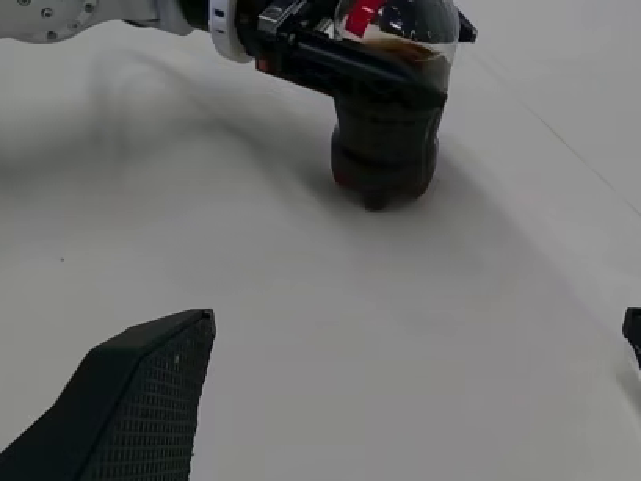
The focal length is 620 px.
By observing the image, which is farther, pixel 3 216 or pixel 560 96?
pixel 560 96

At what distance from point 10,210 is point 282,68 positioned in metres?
0.175

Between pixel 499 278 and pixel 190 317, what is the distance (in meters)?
0.255

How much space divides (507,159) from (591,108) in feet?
0.310

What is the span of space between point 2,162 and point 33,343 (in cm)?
14.2

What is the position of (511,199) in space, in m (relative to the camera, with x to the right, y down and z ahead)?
(0.115, -0.024, 0.368)

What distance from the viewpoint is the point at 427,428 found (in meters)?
0.262

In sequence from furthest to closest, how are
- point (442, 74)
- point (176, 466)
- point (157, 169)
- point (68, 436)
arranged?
point (157, 169) → point (442, 74) → point (176, 466) → point (68, 436)

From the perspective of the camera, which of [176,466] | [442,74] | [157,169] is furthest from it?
[157,169]

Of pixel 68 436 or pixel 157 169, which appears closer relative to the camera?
pixel 68 436

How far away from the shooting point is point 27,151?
0.389 m

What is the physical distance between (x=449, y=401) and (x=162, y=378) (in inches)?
8.40

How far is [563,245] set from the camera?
1.125 feet

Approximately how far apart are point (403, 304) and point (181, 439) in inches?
9.16

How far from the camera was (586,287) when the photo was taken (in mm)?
322

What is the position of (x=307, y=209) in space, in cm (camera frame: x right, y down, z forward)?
(-0.7, -1.7, 35.6)

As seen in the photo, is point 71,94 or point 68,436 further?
point 71,94

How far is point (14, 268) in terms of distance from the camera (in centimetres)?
32.4

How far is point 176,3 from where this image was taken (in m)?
0.319

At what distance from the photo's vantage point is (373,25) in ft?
0.932

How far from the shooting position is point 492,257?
1.098 ft

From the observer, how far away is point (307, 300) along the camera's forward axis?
0.312 metres

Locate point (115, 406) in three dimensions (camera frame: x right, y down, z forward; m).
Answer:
(-0.022, 0.018, 0.068)
